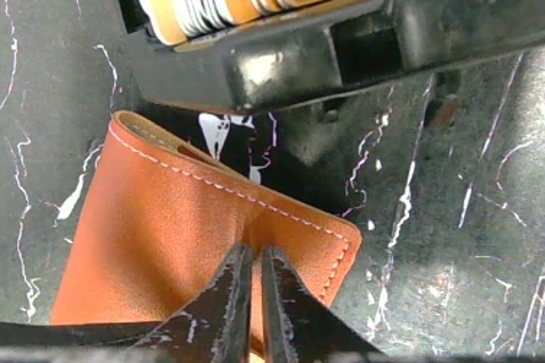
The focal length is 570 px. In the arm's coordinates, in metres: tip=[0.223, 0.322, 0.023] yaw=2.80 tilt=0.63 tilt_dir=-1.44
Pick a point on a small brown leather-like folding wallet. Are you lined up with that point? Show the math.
Small brown leather-like folding wallet: pixel (164, 213)
Going straight down, the gripper lands at: (258, 262)
Offset right in the image: about -0.026 m
Offset up in the image: about 0.012 m
Image right, in the arm's axes = (cos(yaw), sin(yaw)) = (cos(2.80), sin(2.80)) = (-0.942, 0.335)
Image up, in the arm's axes = (-sin(yaw), cos(yaw)) = (-0.335, -0.942)
Move = offset right * image right + offset up * image up = -0.026 * (-0.942, 0.335) + 0.012 * (-0.335, -0.942) = (0.020, -0.020) m
Goal = tip + move = (0.223, 0.322) + (0.020, -0.020) = (0.243, 0.302) m
Distance to move = sqrt(0.020^2 + (-0.020)^2) = 0.028 m
Lined up (within 0.02 m)? 0.028 >= 0.02, so no
